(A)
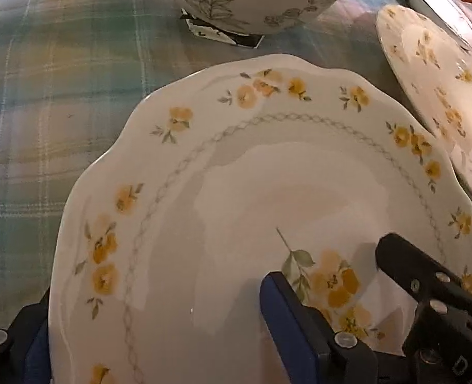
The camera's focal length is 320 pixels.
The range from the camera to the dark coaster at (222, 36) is 183 millimetres.
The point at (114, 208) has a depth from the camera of 102 millimetres.
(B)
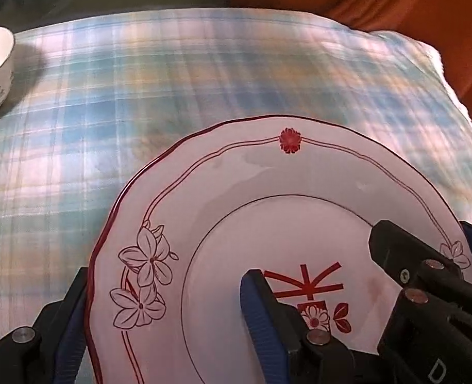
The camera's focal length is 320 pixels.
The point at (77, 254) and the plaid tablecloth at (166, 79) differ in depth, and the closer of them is the point at (77, 254).
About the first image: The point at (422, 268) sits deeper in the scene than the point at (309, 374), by 40 millimetres.
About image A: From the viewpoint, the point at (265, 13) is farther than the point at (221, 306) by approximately 20 millimetres.
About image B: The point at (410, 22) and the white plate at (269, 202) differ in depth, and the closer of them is the white plate at (269, 202).
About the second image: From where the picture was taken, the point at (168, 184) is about 122 millimetres away.
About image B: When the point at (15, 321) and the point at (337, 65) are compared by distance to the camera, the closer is the point at (15, 321).
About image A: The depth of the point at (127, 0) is 183 millimetres.
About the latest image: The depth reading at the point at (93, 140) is 258 millimetres.
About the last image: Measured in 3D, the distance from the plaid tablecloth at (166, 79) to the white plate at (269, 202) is 226 millimetres.
